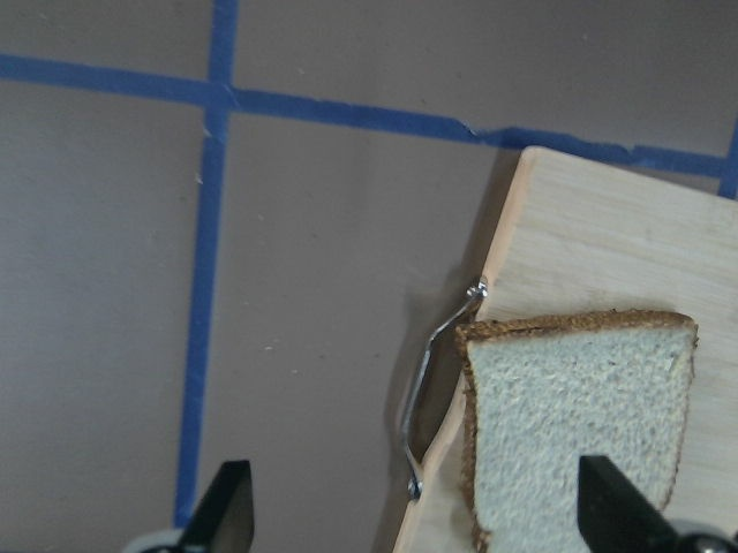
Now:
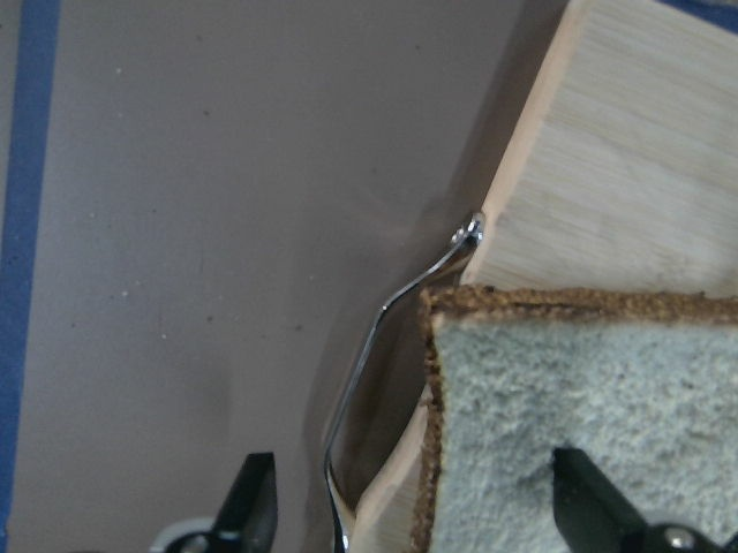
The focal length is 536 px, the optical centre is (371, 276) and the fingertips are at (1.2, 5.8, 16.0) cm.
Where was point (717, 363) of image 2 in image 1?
[625, 349]
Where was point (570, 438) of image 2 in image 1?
[551, 403]
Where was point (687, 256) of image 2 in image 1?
[604, 290]
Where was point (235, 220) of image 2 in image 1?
[335, 296]
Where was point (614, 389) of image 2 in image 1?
[571, 371]
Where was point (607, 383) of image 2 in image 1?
[567, 367]
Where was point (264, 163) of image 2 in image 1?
[350, 260]
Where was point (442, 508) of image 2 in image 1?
[480, 452]
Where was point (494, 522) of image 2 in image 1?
[511, 457]
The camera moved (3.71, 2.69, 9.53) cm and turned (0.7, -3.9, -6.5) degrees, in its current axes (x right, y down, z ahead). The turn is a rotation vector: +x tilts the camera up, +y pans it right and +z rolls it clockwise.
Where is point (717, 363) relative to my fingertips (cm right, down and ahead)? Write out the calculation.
Same point in image 1: (625, 349)
Lens distortion: small
Corrected for the turn = (625, 349) rotated by (-0.7, 3.9, 6.5) degrees = (661, 390)
Shift in x = 661 - 717 = -56 px
Pixels from centre = 661 - 371 = 290 px
Depth = (focal length * move right - pixels from centre * move ahead) / shift = (536 * 3.71 - 290 * 9.53) / (-56) = (1988.56 - 2763.7) / (-56) = -775.14 / (-56) = 13.8 cm
Right of the camera = (x - centre x) * depth / focal length = (717 - 371) * 13.8 / 536 = 8.9 cm
Down from the camera = (y - centre y) * depth / focal length = (363 - 276) * 13.8 / 536 = 2.2 cm
From the fingertips = (right, down, depth) - fingertips = (8.9, 2.2, 13.8) - (1.2, 5.8, 16.0) = (7.7, -3.6, -2.2) cm
Between the fingers? no
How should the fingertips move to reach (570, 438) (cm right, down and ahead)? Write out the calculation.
Same point in image 1: (551, 403)
Lens distortion: small
Corrected for the turn = (551, 403) rotated by (-0.7, 3.9, 6.5) degrees = (577, 435)
Shift in x = 577 - 570 = 7 px, too small to triangulate
Depth ~ 14.6 cm
Right of the camera = (x - centre x) * depth / focal length = (570 - 371) * 14.6 / 536 = 5.4 cm
Down from the camera = (y - centre y) * depth / focal length = (438 - 276) * 14.6 / 536 = 4.4 cm
From the fingertips = (right, down, depth) - fingertips = (5.4, 4.4, 14.6) - (1.2, 5.8, 16.0) = (4.2, -1.4, -1.4) cm
Between the fingers? maybe
